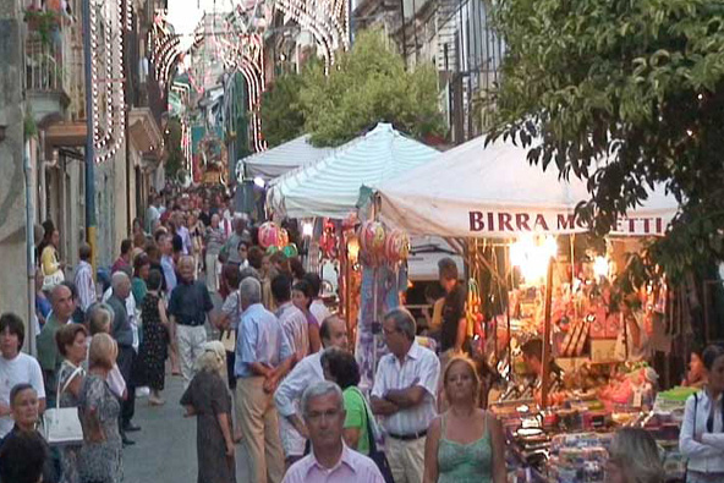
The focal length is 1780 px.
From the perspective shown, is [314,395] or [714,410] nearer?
[314,395]

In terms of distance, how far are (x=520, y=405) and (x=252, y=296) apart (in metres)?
2.84

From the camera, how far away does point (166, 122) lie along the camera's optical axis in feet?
257

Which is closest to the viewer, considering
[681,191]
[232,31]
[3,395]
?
[681,191]

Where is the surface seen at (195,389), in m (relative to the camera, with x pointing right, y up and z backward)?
(-1.29, -1.14, -13.71)

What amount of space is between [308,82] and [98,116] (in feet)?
42.7

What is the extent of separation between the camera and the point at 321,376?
11.8 m

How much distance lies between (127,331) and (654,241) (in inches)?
465

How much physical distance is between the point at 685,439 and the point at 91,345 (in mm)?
4372

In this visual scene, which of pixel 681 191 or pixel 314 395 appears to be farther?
pixel 681 191

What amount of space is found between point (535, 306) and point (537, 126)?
23.7 feet

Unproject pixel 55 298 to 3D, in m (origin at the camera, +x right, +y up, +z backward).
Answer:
(-2.63, -0.49, -15.30)

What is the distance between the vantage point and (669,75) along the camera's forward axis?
7.90 metres

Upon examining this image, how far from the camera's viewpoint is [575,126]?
825cm

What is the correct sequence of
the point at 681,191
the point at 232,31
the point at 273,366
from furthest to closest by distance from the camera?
1. the point at 232,31
2. the point at 273,366
3. the point at 681,191

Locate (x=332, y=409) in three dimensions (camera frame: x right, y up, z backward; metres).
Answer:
(-0.12, -0.67, -7.12)

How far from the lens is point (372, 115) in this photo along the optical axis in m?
38.8

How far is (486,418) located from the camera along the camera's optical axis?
923cm

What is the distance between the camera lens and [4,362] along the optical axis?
12.6 m

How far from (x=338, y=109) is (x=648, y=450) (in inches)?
1289

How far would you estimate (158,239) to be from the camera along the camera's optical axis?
3123 cm

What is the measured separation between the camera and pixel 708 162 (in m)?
8.66

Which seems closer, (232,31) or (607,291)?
(607,291)
